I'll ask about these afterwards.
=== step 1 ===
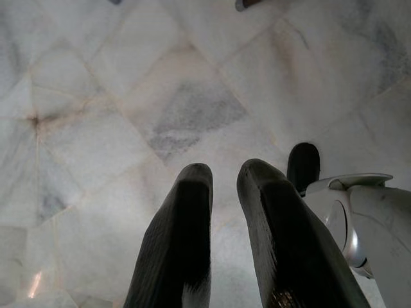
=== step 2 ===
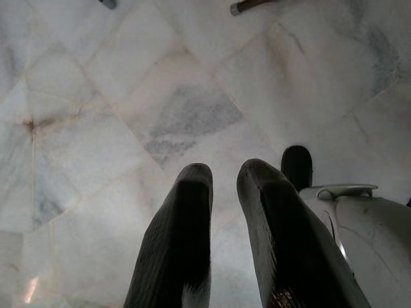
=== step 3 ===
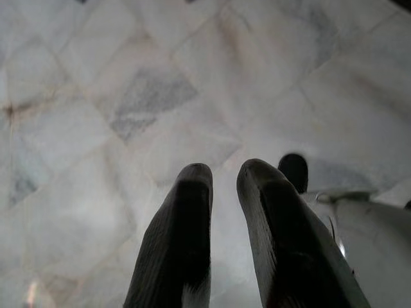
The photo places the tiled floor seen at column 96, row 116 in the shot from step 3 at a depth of 758 mm.
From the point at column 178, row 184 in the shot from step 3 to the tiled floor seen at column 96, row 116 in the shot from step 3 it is 754 mm.
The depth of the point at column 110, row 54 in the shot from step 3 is 759 mm.
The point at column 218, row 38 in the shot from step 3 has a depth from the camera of 692 mm.
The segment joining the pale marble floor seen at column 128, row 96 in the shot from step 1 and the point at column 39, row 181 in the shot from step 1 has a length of 375 mm.
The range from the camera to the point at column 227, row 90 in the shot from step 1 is 656 mm.
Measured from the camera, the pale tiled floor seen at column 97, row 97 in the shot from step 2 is 724 mm away.
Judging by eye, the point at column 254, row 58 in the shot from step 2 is 647 mm from the camera.
